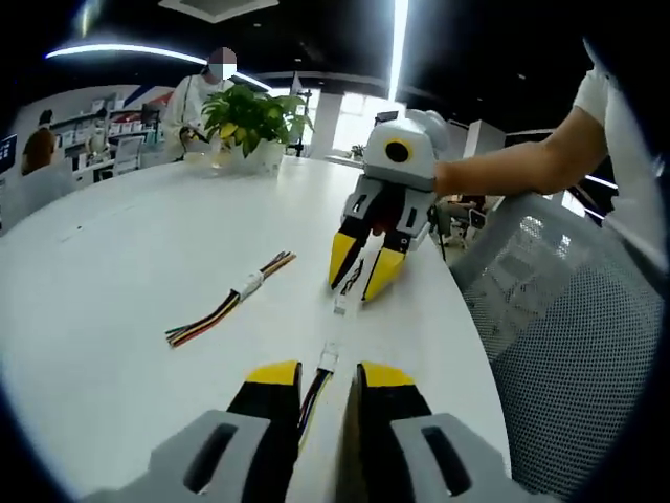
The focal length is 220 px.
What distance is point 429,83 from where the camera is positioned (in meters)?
2.940

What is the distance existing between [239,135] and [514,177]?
0.666 m

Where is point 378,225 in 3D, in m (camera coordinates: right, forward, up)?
(0.051, 0.239, 0.039)

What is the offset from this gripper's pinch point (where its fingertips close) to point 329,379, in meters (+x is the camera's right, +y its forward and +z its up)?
(0.001, -0.004, -0.021)

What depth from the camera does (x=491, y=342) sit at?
0.594 feet

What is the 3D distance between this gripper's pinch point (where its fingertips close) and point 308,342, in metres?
0.025

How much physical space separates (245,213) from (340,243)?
8.46 inches

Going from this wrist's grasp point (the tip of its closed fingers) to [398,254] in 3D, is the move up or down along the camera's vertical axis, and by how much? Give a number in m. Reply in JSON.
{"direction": "up", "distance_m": 0.056}

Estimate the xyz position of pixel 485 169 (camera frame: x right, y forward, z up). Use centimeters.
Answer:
(22.4, 24.7, 13.4)

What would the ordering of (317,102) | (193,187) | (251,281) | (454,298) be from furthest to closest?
(317,102) → (193,187) → (454,298) → (251,281)

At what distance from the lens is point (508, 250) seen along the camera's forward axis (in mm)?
221

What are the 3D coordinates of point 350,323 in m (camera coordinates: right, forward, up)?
(0.014, 0.168, -0.049)

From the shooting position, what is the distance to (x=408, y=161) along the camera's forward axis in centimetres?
18.7

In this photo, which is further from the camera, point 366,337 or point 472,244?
point 472,244

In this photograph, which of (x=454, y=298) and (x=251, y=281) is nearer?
(x=251, y=281)

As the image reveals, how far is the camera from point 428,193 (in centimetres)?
21.1

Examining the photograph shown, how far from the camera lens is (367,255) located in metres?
0.283

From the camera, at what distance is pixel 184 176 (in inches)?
22.37

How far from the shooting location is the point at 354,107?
4461 millimetres

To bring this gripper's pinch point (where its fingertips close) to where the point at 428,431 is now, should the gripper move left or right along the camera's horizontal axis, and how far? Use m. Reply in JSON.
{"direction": "right", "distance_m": 0.032}

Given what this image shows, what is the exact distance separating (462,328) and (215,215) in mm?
365

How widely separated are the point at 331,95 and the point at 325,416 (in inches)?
237.61

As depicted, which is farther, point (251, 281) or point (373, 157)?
point (373, 157)

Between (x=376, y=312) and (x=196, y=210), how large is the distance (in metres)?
0.327

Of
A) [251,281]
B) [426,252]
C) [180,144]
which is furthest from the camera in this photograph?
[180,144]

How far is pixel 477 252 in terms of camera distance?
10.57 inches

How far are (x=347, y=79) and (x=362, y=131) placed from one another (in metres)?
1.404
